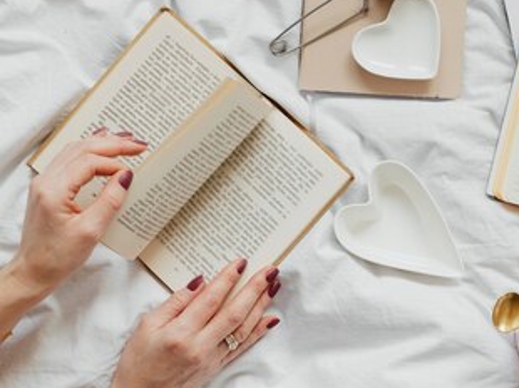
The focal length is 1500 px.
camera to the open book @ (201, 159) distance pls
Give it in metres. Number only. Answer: 1.19
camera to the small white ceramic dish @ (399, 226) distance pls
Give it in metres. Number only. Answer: 1.23
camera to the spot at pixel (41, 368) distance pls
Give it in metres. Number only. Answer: 1.22
